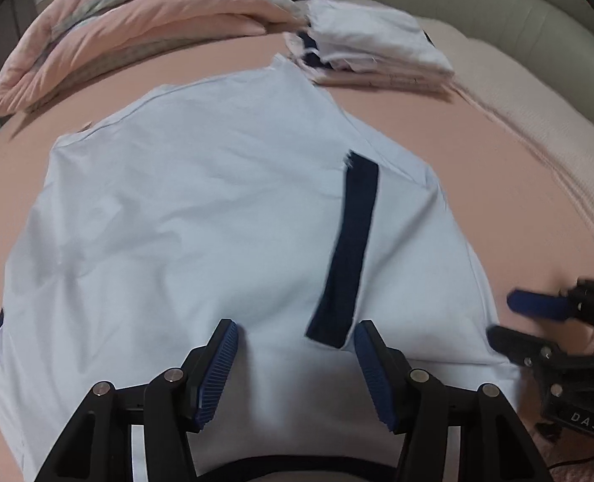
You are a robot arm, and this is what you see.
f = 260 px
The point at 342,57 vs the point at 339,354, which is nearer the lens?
the point at 339,354
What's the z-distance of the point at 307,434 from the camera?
3.7 in
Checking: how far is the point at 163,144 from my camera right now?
8.8 in
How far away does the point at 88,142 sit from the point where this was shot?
9.9 in
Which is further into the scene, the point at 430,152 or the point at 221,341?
the point at 430,152
